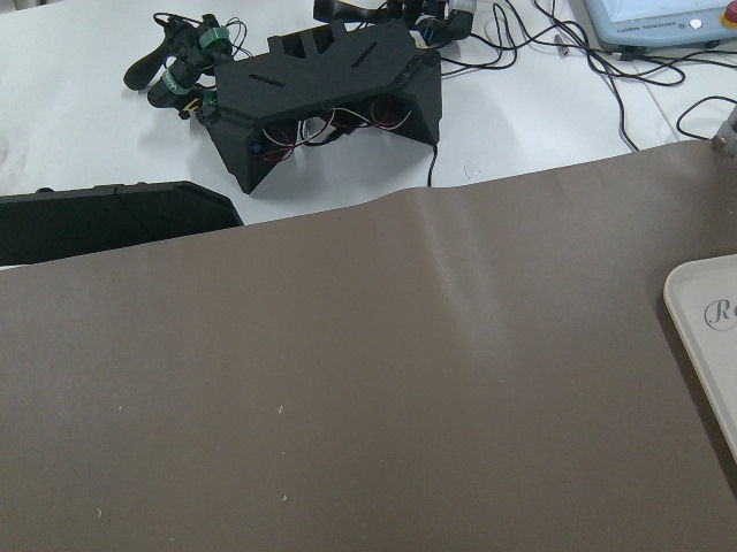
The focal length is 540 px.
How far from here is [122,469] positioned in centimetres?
44.9

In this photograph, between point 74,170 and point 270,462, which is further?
point 74,170

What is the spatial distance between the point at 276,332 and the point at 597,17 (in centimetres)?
65.2

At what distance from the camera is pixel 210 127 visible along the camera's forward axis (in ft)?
2.10

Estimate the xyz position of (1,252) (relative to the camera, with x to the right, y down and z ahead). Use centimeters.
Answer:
(-42.9, -3.1, 62.3)

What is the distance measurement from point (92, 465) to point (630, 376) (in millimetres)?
454

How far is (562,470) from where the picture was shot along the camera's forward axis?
40.8cm

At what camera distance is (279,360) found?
480 mm

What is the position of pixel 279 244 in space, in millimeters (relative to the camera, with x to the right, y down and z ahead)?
(-91, -35, 542)

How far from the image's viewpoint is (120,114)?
825mm

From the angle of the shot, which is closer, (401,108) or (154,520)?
(154,520)

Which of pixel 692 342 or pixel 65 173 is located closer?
pixel 692 342

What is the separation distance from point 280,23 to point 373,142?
12.66 inches

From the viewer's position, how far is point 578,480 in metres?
0.40

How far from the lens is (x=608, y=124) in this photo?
707 millimetres

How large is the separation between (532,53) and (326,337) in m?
0.56

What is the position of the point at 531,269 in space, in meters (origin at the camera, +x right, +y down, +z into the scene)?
(0.150, -0.009, 0.495)

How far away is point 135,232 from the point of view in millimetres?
591

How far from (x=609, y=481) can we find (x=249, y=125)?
49.6cm

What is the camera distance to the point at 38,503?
1.453 ft

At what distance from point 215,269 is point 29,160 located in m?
0.47

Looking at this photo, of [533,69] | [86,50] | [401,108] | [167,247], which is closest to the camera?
[167,247]

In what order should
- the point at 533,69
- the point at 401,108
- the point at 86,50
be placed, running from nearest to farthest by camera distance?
1. the point at 401,108
2. the point at 533,69
3. the point at 86,50
